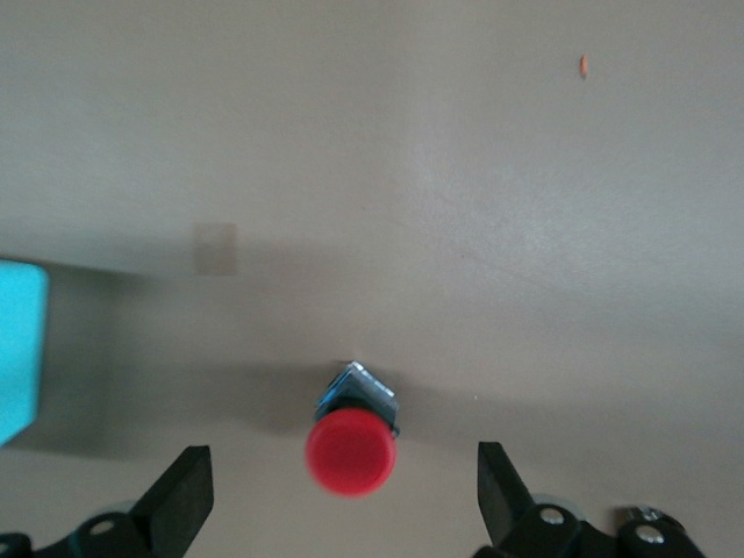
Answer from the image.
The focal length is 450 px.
(1) Quick one: fingertip distance to the cyan box seen at (20,345)?
a) 32.5 cm
b) 10.9 cm
c) 56.1 cm
d) 18.8 cm
Solution: d)
(2) Distance from the end of the fingers to the red button seen at (351,449), please.
a) 4.7 cm
b) 2.6 cm
c) 8.6 cm
Solution: b)
